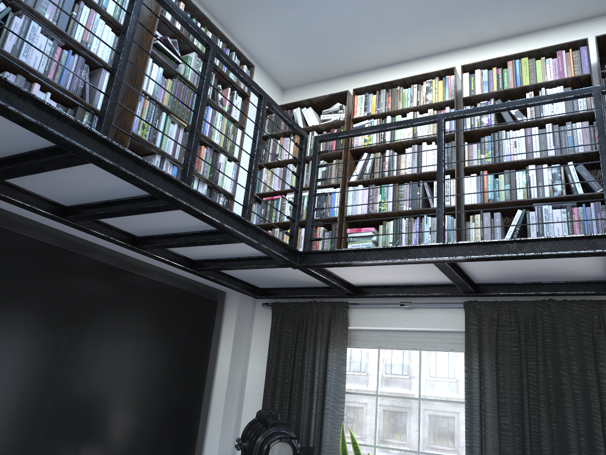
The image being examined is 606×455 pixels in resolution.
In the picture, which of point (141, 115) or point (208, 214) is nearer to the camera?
point (208, 214)

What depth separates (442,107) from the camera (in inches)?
159

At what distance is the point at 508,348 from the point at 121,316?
8.10 feet

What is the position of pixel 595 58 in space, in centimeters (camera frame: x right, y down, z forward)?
(212, -107, 381)

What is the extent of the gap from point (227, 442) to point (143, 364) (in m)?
1.01

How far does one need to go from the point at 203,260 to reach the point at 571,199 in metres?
2.46

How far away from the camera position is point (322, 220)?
13.6 ft

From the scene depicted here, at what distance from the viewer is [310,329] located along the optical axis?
13.3 ft

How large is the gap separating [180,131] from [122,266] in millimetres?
952

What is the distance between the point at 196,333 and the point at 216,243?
123 centimetres

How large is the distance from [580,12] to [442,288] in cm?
229

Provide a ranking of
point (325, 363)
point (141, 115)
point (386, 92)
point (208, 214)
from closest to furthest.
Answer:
point (208, 214)
point (141, 115)
point (325, 363)
point (386, 92)

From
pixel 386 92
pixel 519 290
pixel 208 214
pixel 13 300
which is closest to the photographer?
pixel 208 214

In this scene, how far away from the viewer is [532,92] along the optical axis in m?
3.68

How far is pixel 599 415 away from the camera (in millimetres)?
2938

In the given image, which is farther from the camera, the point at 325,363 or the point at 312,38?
the point at 312,38

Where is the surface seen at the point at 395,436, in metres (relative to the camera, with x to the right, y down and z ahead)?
(0.65, 1.62, 3.69)

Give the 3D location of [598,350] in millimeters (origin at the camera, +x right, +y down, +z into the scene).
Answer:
(1751, 852, 3106)

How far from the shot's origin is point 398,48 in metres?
4.47

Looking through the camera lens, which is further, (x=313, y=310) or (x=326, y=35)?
(x=326, y=35)

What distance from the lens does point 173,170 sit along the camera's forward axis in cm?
335

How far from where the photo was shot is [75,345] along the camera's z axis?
305cm

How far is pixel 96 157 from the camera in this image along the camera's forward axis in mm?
2019
